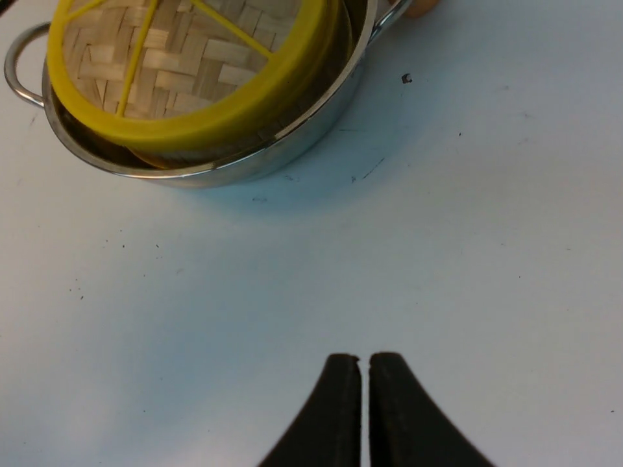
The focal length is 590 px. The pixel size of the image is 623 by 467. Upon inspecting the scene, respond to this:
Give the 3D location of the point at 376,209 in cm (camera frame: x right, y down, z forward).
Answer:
(4.7, -1.7, 42.2)

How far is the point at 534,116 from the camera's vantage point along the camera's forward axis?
417 mm

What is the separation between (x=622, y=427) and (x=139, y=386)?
1.017 feet

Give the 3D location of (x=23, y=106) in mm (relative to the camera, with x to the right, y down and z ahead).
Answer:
(-264, -117, 561)

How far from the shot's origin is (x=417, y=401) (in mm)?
94

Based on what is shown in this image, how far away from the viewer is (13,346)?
461 mm

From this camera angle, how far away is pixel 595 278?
14.25 inches

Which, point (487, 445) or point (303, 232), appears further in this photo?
point (303, 232)

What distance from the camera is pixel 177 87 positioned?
1.258ft

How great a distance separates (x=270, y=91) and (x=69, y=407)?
10.35 inches

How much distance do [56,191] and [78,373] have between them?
6.35 inches

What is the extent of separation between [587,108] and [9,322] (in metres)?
0.46

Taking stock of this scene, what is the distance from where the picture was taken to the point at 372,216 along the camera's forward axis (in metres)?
0.42

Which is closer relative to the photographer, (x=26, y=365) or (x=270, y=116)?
(x=270, y=116)

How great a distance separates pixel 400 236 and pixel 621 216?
143 mm

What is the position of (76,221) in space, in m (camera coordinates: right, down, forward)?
(-0.190, -0.010, 0.492)

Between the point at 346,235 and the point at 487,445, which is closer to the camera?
the point at 487,445

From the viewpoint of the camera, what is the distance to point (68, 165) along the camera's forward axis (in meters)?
0.52

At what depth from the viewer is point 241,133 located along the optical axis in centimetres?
37.7

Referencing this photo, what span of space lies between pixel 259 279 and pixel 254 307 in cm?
2.1

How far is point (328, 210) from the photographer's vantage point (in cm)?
43.2
